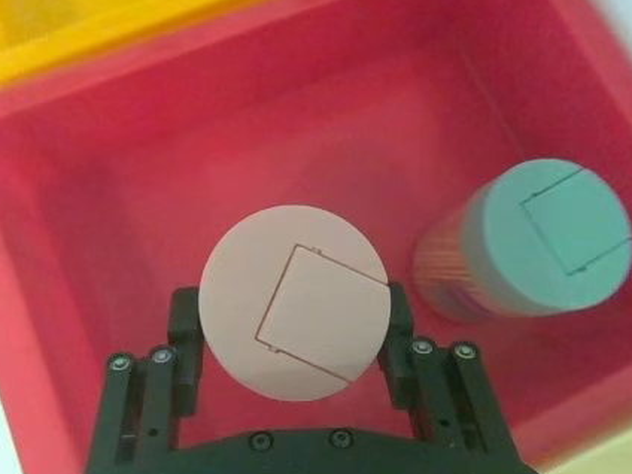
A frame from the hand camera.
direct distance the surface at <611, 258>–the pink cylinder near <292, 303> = 4.1 in
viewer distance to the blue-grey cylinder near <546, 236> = 7.4 in
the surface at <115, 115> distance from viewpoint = 8.6 in
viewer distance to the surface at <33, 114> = 7.6 in
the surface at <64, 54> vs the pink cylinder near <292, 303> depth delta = 1.6 in
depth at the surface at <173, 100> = 9.0 in
